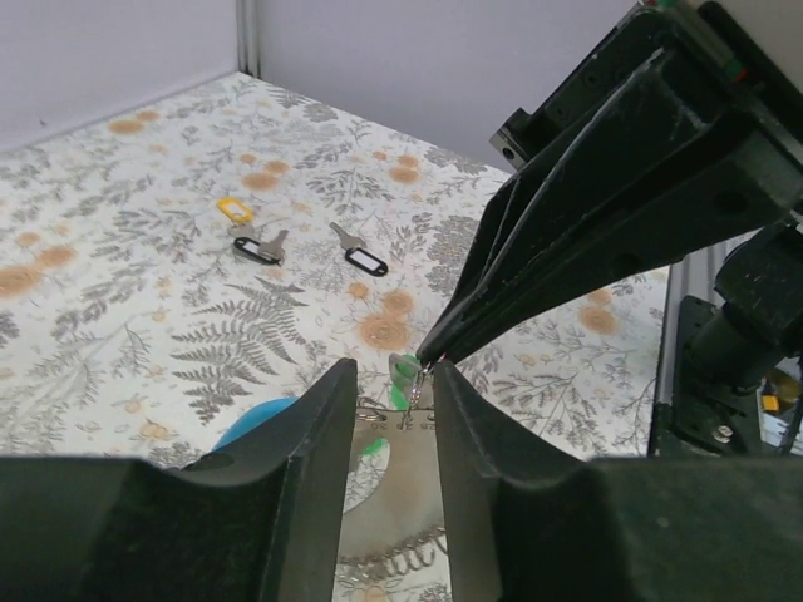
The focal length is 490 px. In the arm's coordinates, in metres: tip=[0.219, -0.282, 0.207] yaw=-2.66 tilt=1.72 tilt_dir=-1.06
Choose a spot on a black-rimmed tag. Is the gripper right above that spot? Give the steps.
Black-rimmed tag: at (358, 256)
Where the gripper would land: (339, 590)
Error right in the picture ≈ -0.012 m, ignoring height (the point only appears right of the landing spot because of the viewpoint)
Error up in the picture ≈ 0.301 m
Picture right, in the arm's axes = (cos(yaw), sin(yaw)) = (cos(-2.66), sin(-2.66)) = (-0.886, -0.463)
Picture up, in the arm's axes = (-sin(yaw), cos(yaw)) = (0.463, -0.886)
Move = error right × picture right + error up × picture up = -0.012 × (-0.886, -0.463) + 0.301 × (0.463, -0.886) = (0.150, -0.261) m
Target = tip + move = (0.219, -0.282) + (0.150, -0.261) = (0.369, -0.543) m
Length of the move = √(0.150² + (-0.261)²) = 0.301 m
Lined up (within 0.02 m)? 0.301 ≥ 0.02, so no
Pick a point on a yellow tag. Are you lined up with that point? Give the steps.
Yellow tag: at (232, 207)
Where the gripper would land: (339, 590)
Error right in the picture ≈ -0.150 m
Error up in the picture ≈ 0.358 m
Picture right, in the arm's axes = (cos(yaw), sin(yaw)) = (cos(-2.66), sin(-2.66)) = (-0.886, -0.463)
Picture up, in the arm's axes = (-sin(yaw), cos(yaw)) = (0.463, -0.886)
Move = error right × picture right + error up × picture up = -0.150 × (-0.886, -0.463) + 0.358 × (0.463, -0.886) = (0.299, -0.248) m
Target = tip + move = (0.219, -0.282) + (0.299, -0.248) = (0.518, -0.530) m
Length of the move = √(0.299² + (-0.248)²) = 0.388 m
Lined up (within 0.02 m)? 0.388 ≥ 0.02, so no
